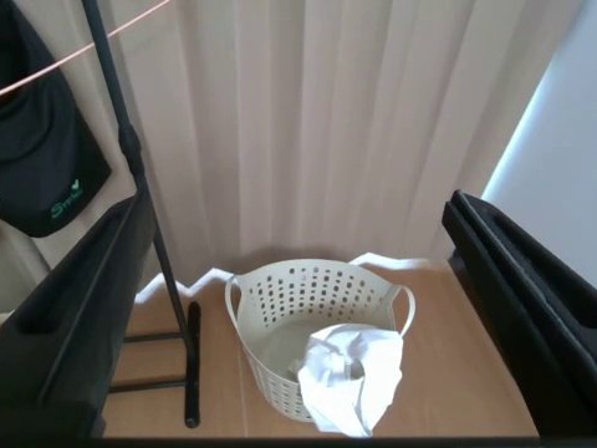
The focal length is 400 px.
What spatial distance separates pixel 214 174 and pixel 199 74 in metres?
0.299

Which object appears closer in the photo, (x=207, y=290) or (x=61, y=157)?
(x=61, y=157)

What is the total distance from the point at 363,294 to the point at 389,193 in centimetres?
33.6

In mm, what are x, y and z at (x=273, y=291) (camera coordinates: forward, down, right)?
(1211, 202, -76)

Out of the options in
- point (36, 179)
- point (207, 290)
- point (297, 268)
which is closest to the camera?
point (36, 179)

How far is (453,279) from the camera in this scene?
1.583 m

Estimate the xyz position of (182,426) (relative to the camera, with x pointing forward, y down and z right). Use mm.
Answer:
(1134, 578, -332)

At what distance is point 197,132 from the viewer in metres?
1.043

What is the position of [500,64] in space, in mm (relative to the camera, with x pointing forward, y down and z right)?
(1040, -398, 502)

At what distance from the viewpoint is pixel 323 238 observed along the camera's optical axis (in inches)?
55.33

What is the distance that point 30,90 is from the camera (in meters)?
0.719

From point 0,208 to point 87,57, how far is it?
0.367m

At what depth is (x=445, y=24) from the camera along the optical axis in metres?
0.935

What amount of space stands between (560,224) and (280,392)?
83.1cm

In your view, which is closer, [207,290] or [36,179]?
[36,179]

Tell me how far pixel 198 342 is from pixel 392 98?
3.081 ft

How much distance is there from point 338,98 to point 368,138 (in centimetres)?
16.4

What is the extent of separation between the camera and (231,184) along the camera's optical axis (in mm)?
1157

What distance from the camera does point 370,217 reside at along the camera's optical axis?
53.97 inches

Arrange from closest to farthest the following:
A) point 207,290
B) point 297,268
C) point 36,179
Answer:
point 36,179 → point 297,268 → point 207,290

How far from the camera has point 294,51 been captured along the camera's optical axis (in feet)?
3.007

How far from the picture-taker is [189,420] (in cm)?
112.6

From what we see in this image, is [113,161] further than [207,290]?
No
